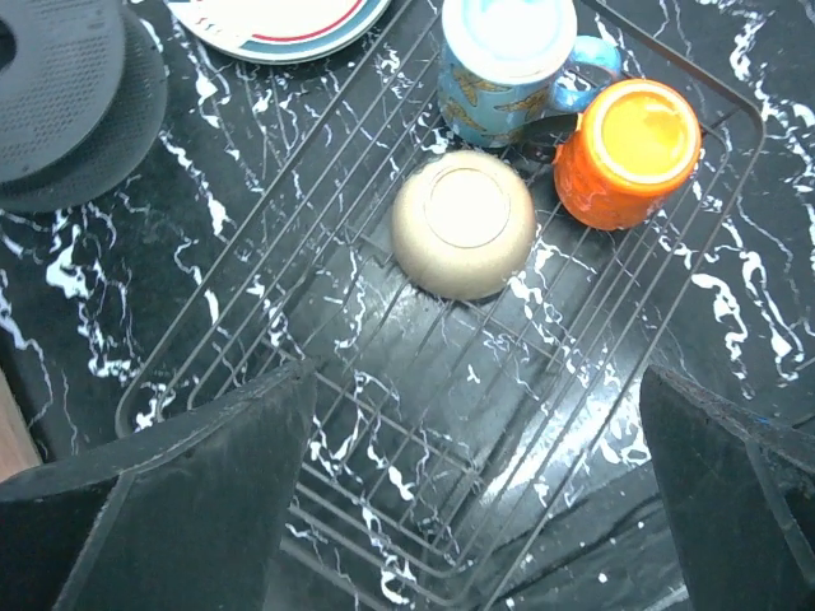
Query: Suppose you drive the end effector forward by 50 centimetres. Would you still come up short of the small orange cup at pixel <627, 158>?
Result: Nope.
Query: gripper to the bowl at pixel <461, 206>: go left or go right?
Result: Left, judging by the image.
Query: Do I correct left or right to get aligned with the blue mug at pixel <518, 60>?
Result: I'd say right.
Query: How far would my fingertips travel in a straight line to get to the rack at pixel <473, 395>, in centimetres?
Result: About 30.4 centimetres.
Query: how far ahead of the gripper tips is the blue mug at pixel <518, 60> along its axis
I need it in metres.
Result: Roughly 0.247 metres ahead of the tips.
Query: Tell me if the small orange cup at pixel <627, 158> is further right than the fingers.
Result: Yep.
